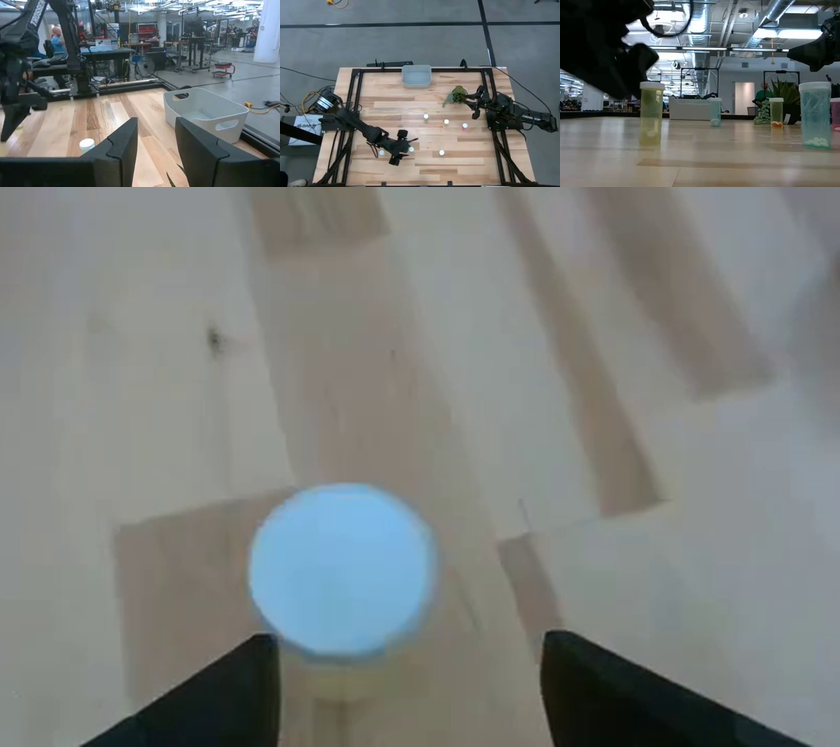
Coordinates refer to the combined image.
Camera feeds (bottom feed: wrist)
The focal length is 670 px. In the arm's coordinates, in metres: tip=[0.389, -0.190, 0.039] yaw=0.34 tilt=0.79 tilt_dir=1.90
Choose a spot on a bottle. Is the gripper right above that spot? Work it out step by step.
Bottle: pixel (342, 572)
Where the gripper would land: (418, 663)
Error right in the image ~ -0.012 m
Error up in the image ~ 0.008 m
Image right, in the arm's axes = (cos(yaw), sin(yaw)) = (cos(0.34), sin(0.34)) = (0.943, 0.333)
Image up, in the arm's axes = (-sin(yaw), cos(yaw)) = (-0.333, 0.943)
Move = error right * image right + error up * image up = -0.012 * (0.943, 0.333) + 0.008 * (-0.333, 0.943) = (-0.014, 0.004) m
Target = tip + move = (0.389, -0.190) + (-0.014, 0.004) = (0.375, -0.186) m
Distance to move = sqrt((-0.014)**2 + 0.004**2) = 0.015 m
Lined up (within 0.02 m)? 0.015 < 0.02, so yes
